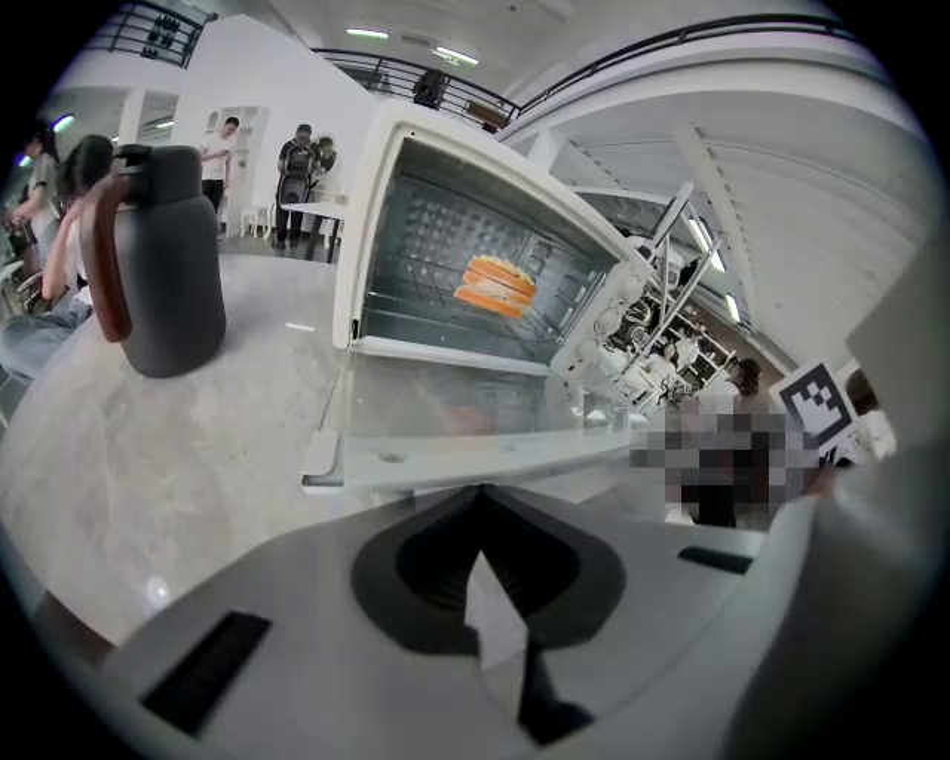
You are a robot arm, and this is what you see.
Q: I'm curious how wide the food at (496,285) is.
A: About 0.072 metres.
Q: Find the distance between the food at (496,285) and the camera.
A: About 0.301 metres.
